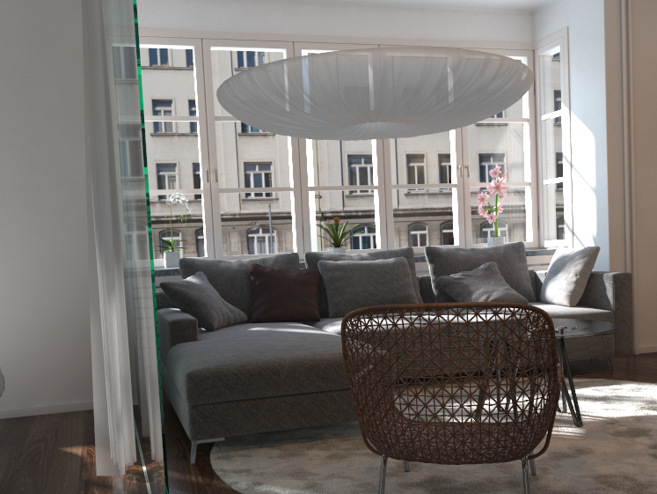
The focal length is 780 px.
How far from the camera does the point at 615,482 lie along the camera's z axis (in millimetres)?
2732

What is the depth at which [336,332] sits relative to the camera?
4601mm

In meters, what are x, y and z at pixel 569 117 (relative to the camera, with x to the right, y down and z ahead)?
(1.89, -1.01, 6.15)

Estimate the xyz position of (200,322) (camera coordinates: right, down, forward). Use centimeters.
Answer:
(-77, 46, 469)

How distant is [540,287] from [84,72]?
3961 mm

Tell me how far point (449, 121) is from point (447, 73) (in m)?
0.54

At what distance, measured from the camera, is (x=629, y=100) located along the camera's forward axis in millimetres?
5775

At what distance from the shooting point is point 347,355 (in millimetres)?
2504

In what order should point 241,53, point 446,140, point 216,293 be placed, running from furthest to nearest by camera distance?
point 241,53
point 446,140
point 216,293

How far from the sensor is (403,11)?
20.7ft

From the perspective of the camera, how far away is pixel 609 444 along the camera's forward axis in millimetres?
3227

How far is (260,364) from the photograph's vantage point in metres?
3.41

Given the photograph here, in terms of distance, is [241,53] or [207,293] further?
[241,53]

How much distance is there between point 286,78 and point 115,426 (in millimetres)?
1519

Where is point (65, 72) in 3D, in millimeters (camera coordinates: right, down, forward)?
(-1535, -1011, 4679)

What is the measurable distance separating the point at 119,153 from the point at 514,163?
173ft

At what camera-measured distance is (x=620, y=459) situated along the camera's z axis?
9.87 ft

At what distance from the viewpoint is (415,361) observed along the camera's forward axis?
235 cm

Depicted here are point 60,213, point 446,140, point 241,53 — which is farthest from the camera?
point 241,53

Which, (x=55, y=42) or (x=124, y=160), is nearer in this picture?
(x=124, y=160)

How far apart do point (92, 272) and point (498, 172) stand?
3994 millimetres

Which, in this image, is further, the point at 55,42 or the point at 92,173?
the point at 55,42

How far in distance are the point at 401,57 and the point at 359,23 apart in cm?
334
